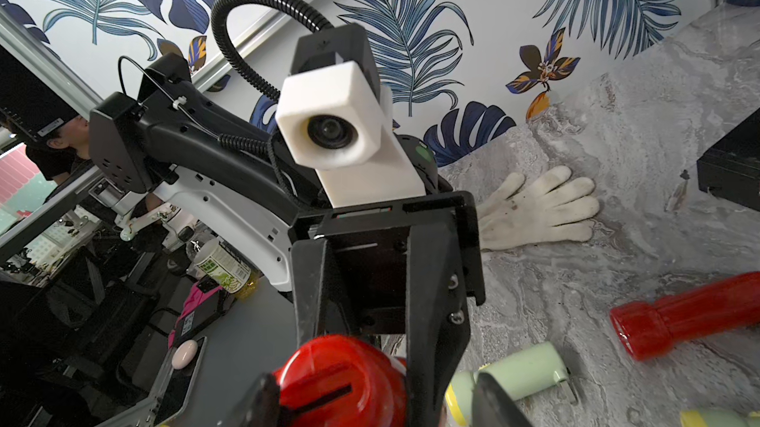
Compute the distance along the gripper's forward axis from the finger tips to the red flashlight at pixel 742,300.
About 16.4 centimetres
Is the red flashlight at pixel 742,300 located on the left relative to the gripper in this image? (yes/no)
No
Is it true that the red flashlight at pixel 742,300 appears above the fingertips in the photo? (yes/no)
Yes
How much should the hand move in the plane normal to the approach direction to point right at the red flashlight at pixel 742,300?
Right by 30.4 centimetres and down by 11.5 centimetres
